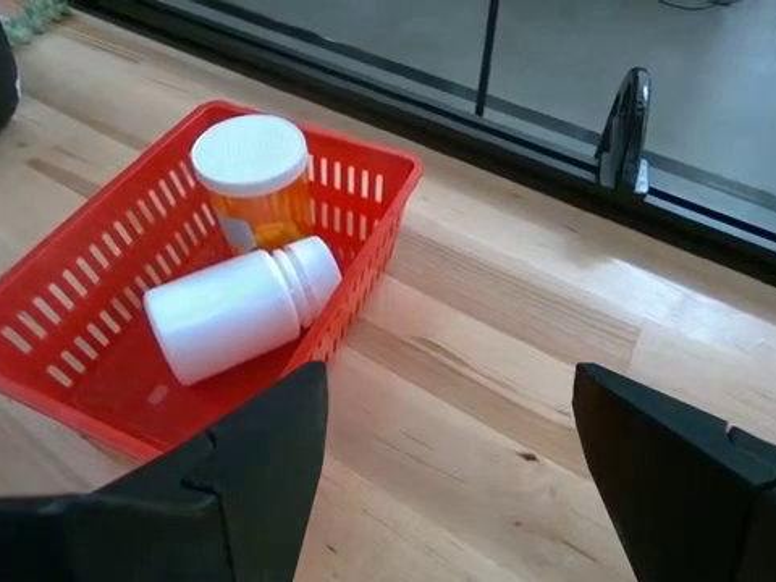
Which direction should the gripper move sideways to give the upright orange bottle at (x=253, y=170) a wide berth?
right

Should the white bottle at (x=231, y=311) be slid right or left to be centred horizontally, assuming the camera doesn't move?
right

Is the white bottle at (x=231, y=311) down or up from the upright orange bottle at (x=253, y=170) as it appears in the image?
down

